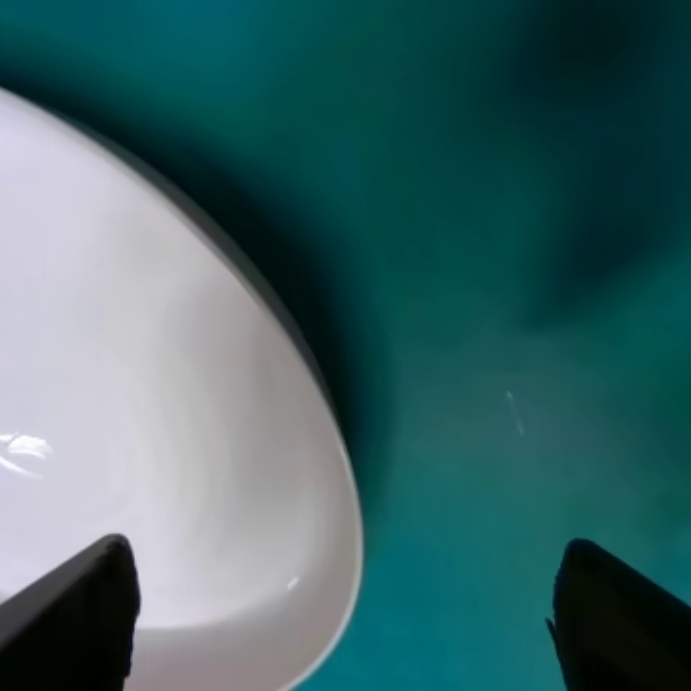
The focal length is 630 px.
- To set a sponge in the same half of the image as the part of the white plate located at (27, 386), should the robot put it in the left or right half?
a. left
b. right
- a.
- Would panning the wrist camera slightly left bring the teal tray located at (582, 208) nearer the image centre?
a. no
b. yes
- a.
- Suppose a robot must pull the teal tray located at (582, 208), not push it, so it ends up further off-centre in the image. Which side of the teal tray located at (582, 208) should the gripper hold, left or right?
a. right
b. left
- a.
